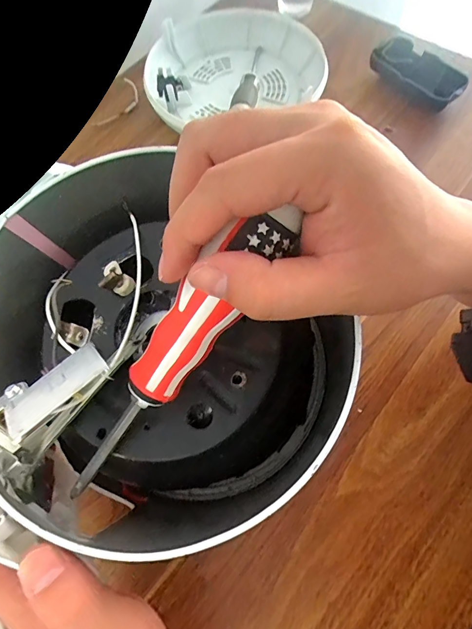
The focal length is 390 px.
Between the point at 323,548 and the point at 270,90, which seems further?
the point at 270,90

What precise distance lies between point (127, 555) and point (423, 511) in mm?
224

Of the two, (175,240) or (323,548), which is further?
(323,548)

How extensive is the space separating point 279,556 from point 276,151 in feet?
0.903

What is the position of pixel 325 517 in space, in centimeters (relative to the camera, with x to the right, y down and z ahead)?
(6.7, 15.1, 28.7)

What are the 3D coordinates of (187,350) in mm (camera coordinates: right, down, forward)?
(-22, 16, 173)

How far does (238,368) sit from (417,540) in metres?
0.201

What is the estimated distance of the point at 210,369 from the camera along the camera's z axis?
204mm

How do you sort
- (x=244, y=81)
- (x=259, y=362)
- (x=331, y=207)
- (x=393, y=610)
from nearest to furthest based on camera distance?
(x=331, y=207)
(x=259, y=362)
(x=393, y=610)
(x=244, y=81)

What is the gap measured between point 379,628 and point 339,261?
0.871 ft

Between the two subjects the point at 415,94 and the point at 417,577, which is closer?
the point at 417,577

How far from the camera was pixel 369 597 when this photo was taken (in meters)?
0.267

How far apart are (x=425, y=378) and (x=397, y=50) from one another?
15.57 inches

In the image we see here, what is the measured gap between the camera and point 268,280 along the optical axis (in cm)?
13.5

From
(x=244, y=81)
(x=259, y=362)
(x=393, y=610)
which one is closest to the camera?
(x=259, y=362)

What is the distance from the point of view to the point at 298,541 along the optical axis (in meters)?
0.282

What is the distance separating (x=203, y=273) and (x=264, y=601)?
253 mm

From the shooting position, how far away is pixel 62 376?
6.87 inches

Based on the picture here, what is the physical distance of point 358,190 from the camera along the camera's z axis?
0.130 m

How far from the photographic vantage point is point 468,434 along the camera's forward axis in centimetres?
30.5

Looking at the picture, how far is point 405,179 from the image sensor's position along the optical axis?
5.36 inches

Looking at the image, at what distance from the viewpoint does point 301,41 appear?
0.475m

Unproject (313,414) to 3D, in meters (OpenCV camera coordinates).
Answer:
(0.058, 0.075, 0.291)
